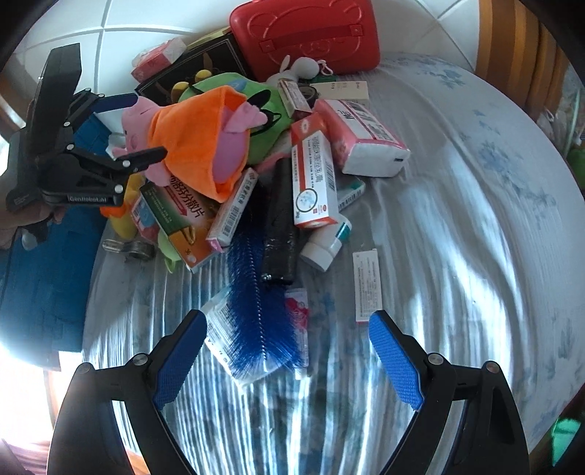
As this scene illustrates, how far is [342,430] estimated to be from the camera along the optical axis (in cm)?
16.9

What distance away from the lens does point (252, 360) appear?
0.651ft

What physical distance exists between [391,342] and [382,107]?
392 millimetres

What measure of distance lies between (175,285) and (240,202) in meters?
0.158

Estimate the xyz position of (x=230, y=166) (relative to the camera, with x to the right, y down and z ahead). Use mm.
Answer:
(-63, -90, 228)

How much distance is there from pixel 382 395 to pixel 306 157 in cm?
26.0

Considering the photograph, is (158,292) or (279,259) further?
(158,292)

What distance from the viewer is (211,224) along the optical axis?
263 mm

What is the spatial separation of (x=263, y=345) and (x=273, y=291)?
57mm

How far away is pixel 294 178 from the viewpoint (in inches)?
9.23

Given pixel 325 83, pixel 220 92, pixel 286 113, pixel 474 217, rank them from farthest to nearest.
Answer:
pixel 325 83
pixel 286 113
pixel 474 217
pixel 220 92

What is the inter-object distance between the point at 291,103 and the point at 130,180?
1.017 feet

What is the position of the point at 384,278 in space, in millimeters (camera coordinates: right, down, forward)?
(100, 31, 218)

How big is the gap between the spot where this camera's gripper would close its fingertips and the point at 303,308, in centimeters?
10.5

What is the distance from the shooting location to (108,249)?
11.84 inches

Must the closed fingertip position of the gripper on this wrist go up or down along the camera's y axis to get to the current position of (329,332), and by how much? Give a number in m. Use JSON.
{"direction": "down", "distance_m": 0.048}

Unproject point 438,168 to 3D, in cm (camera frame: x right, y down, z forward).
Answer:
(20.5, -11.1, 24.4)

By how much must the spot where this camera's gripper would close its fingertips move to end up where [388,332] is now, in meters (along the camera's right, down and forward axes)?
(0.046, 0.003, -0.035)

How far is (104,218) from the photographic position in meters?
0.425

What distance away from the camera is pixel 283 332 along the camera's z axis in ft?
0.678

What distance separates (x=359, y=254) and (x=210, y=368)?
21.9cm

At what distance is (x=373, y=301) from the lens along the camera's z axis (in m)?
0.204

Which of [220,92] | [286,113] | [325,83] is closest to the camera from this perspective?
[220,92]

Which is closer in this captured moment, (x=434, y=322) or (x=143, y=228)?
(x=434, y=322)

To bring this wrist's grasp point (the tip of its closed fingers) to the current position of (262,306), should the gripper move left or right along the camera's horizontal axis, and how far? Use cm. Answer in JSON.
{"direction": "left", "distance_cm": 2.8}

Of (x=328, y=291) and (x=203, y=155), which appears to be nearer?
(x=203, y=155)

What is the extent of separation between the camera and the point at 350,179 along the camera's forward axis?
0.821ft
